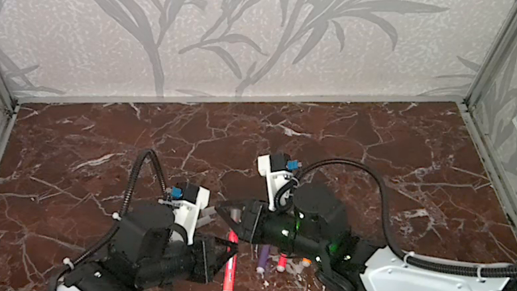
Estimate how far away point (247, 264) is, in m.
0.955
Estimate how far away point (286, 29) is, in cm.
112.8
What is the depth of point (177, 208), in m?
0.733
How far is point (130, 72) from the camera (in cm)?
121.5
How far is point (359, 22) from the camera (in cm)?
112.2
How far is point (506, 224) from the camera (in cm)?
102.5
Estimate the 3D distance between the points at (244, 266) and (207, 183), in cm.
21.3
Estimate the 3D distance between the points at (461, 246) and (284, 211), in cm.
46.2
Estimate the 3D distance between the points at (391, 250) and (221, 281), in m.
0.394
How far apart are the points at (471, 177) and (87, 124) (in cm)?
90.1
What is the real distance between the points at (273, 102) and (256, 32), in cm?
19.4
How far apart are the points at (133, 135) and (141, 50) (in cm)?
20.5
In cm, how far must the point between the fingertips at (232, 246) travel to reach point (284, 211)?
10.9
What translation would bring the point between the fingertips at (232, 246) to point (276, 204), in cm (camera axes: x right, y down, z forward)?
6.5, -7.4, -4.9
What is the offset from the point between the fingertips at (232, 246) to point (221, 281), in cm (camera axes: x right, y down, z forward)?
-1.9, 9.6, 13.6
